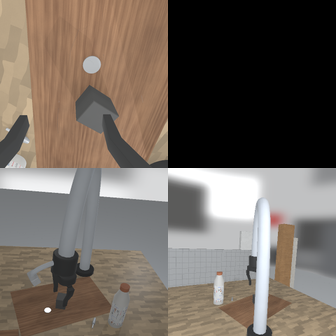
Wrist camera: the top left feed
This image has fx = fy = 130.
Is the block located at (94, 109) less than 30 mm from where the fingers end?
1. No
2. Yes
1. No
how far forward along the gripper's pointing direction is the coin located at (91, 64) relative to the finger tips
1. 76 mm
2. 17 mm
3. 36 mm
1. 76 mm
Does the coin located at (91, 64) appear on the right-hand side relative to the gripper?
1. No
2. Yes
2. Yes
